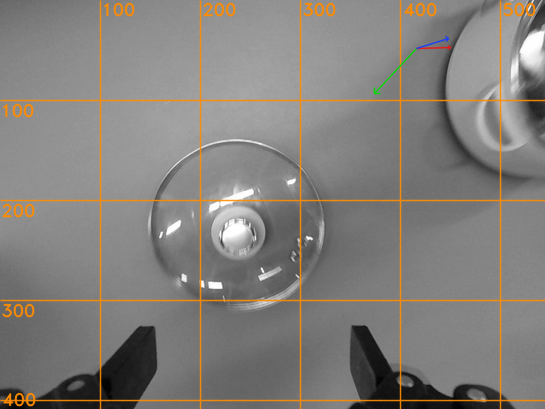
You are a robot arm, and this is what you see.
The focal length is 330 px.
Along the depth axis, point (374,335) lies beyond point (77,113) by 75 mm.
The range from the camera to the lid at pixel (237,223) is 418 mm.
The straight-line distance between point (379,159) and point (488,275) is 248 mm.
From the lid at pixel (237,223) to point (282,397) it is 288 mm.
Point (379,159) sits 458 mm from the camera.
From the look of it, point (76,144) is 426 mm from the camera.
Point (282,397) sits 500 mm from the camera.
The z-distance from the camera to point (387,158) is 458 mm.
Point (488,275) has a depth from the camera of 495 mm.
